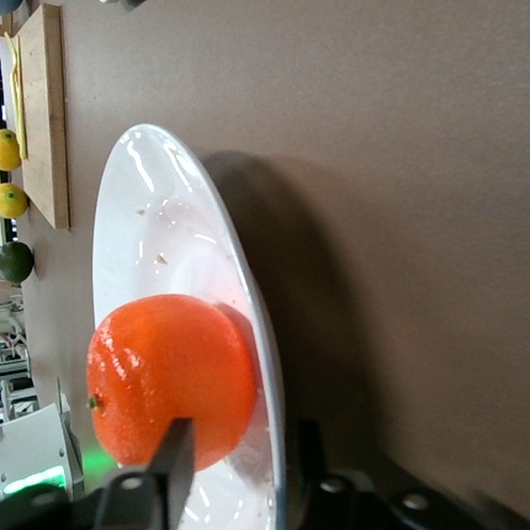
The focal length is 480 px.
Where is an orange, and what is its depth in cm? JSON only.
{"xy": [168, 358], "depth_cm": 16.4}
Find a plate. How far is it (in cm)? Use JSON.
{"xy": [165, 238], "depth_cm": 24.0}
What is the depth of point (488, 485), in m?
0.112
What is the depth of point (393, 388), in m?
0.137
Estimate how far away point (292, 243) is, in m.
0.172
